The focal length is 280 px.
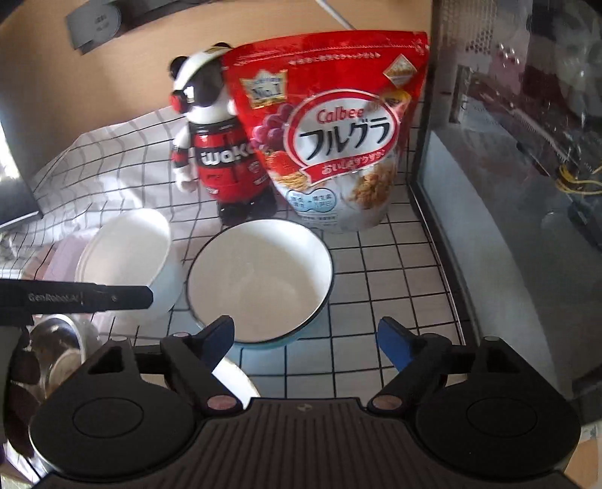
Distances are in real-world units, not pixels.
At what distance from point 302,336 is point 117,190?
1.270 ft

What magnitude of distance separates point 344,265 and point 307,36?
0.867 feet

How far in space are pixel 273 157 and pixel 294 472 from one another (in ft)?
0.97

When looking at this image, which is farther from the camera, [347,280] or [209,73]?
[347,280]

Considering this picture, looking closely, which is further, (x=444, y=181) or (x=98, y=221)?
(x=98, y=221)

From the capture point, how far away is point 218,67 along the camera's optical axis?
22.8 cm

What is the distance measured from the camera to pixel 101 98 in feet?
1.04

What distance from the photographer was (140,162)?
1.303ft

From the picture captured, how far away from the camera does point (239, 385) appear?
20.1cm

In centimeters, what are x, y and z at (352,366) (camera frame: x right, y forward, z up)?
(5.0, 26.6, -11.5)

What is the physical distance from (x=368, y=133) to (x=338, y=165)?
0.06 metres

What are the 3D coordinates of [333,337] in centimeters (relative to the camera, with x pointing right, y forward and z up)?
(3.2, 28.8, -8.9)

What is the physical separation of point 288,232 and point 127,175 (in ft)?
1.03

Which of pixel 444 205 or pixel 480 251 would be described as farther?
pixel 444 205

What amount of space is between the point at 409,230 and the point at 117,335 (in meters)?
0.43

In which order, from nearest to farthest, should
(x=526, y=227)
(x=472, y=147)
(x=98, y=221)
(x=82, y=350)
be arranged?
(x=526, y=227)
(x=82, y=350)
(x=472, y=147)
(x=98, y=221)

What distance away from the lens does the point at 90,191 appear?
40.1 centimetres

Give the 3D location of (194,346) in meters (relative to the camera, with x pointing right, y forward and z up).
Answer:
(-0.039, 0.090, -0.033)

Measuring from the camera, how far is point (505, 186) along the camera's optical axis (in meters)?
0.21

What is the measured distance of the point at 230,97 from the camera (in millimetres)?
246

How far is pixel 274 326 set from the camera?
300 mm

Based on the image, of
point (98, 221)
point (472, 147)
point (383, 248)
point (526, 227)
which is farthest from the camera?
point (98, 221)

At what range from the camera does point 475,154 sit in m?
0.27
